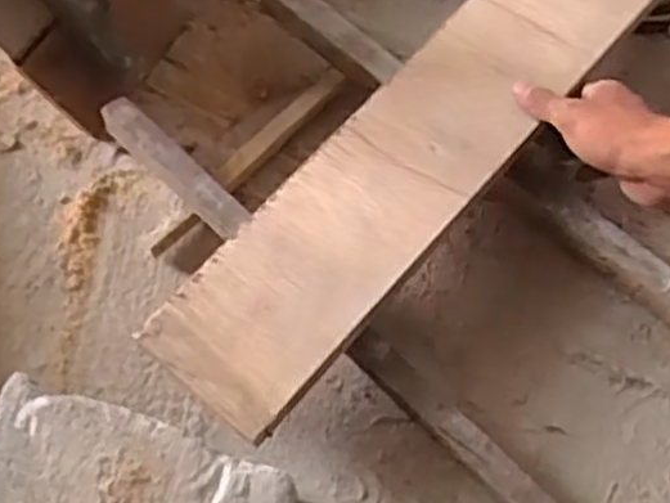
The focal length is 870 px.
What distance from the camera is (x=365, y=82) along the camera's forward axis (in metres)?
0.704

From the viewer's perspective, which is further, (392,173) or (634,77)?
(634,77)

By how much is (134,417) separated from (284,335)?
0.110 m

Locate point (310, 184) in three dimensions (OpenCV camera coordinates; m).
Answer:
(-0.018, -0.048, 0.630)

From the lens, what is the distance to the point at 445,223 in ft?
2.001

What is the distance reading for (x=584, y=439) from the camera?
61.9 cm

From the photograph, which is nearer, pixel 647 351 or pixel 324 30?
pixel 647 351

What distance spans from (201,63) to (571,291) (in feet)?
1.201

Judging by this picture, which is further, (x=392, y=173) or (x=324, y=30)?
(x=324, y=30)

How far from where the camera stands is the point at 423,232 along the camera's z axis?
0.608m

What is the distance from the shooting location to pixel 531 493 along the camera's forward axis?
57.0cm

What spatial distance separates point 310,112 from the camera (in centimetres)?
71.6

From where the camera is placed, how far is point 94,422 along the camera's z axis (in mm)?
557

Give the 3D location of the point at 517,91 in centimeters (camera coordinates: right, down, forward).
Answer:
(13.2, -11.6, 63.5)

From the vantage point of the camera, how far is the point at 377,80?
27.42 inches

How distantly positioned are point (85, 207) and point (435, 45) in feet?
1.001

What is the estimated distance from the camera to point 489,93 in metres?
0.652

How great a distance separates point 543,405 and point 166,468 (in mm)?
269

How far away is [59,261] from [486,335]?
33.7 cm

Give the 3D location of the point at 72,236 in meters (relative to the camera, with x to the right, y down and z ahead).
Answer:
(-0.209, -0.012, 0.693)

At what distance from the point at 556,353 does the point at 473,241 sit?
0.108 meters
